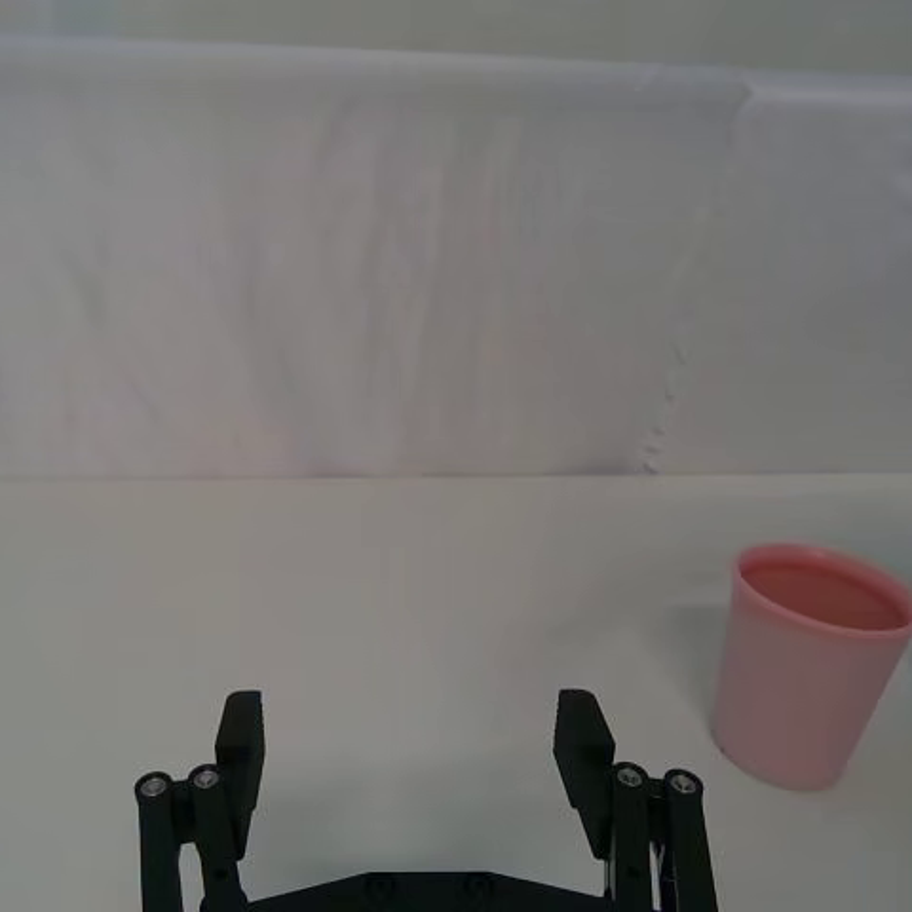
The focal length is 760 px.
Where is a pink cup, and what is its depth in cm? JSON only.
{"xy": [808, 667], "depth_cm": 30.5}
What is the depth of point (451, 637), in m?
0.427
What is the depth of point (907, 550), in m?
0.541
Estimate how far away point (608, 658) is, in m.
0.415
